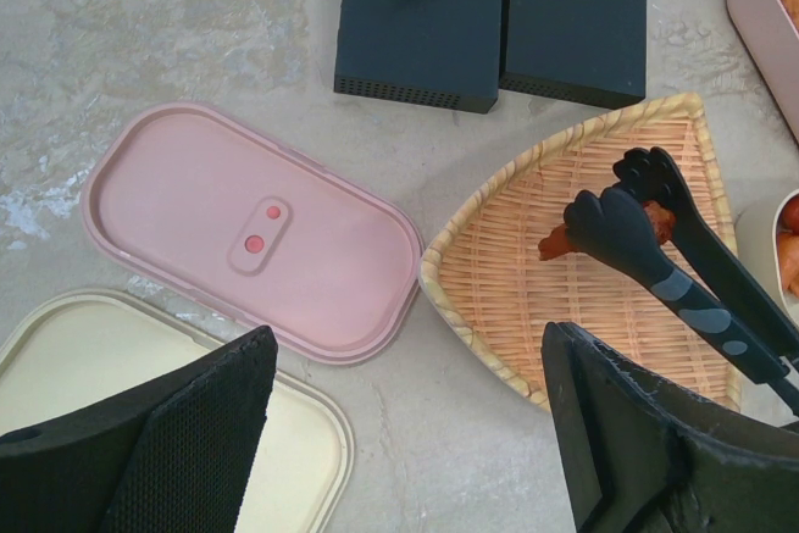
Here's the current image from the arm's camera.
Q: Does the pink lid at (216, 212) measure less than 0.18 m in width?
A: Yes
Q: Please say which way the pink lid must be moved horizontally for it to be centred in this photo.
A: Right
